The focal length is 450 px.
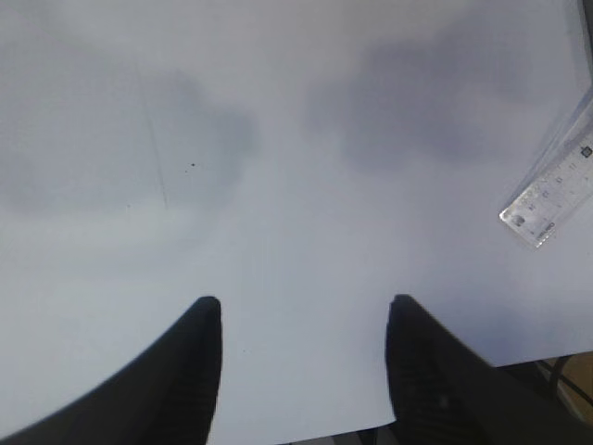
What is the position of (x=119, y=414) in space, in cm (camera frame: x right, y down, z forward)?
(-2.6, 3.1, 6.9)

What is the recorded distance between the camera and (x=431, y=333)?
9.6 centimetres

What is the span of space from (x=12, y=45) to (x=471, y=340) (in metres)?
0.275

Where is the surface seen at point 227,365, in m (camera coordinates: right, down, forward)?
(-0.036, 0.083, 0.242)

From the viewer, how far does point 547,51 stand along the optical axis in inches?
9.39

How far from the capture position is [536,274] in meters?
0.259

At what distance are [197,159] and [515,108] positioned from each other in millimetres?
167

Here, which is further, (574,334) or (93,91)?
(574,334)

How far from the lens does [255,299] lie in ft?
0.782

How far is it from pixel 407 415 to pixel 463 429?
3.5 centimetres

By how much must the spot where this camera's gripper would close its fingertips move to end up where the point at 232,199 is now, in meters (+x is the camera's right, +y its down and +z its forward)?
(-0.035, -0.039, 0.109)

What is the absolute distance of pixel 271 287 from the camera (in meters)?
0.238

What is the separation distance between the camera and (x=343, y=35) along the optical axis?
22.4cm

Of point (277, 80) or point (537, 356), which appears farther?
point (537, 356)

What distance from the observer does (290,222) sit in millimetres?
234

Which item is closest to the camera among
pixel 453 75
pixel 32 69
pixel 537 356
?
pixel 32 69

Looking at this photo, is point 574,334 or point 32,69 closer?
point 32,69

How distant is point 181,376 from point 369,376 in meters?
0.191

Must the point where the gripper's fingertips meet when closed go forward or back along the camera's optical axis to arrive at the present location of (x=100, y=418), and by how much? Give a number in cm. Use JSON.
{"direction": "back", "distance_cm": 5.2}

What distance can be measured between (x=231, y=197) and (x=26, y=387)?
0.139m

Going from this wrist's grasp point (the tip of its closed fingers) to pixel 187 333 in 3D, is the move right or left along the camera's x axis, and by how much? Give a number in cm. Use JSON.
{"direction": "left", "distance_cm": 2.6}

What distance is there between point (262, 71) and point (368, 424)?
200 millimetres

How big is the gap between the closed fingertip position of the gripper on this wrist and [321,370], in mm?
140

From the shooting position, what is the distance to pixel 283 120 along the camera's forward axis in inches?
8.90

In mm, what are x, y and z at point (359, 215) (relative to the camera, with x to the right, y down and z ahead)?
(33, 4, 239)

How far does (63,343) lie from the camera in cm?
22.8

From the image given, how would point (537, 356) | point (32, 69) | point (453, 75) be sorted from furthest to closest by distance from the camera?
point (537, 356)
point (453, 75)
point (32, 69)
